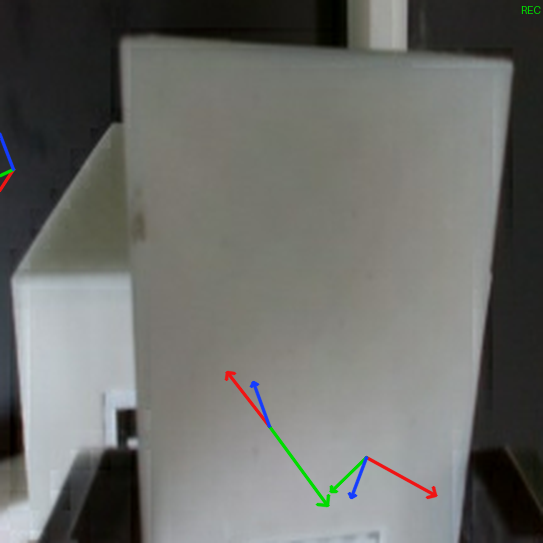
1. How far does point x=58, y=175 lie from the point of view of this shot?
211 millimetres.
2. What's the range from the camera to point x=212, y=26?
212 millimetres.
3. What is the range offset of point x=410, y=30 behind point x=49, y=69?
33 millimetres.
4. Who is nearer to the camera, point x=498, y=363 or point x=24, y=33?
Point x=24, y=33.
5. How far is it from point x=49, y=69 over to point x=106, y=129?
31 millimetres.
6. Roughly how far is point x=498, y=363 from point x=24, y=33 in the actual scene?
323 millimetres.
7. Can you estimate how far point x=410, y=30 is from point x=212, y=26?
117 millimetres.
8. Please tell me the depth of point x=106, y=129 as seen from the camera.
212 millimetres.
